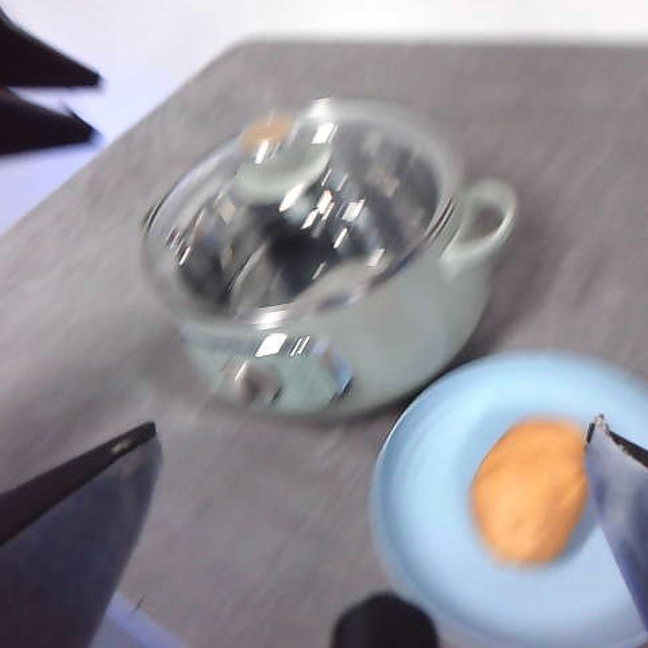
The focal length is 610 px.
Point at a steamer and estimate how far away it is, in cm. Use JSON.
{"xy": [339, 258], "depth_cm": 54.3}
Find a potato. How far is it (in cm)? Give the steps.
Pixel: (529, 490)
Edges: (529, 419), (529, 563)
Apparent span = 563 - 419 = 144 px
Physical span ~ 8.1 cm
Distance = focal length * physical span / apparent span = 610 * 8.1 / 144 = 34.3 cm
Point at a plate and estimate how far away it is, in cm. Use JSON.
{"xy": [432, 542], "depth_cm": 38.4}
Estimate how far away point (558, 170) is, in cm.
58.8
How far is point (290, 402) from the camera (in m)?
0.416
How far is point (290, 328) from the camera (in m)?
0.369
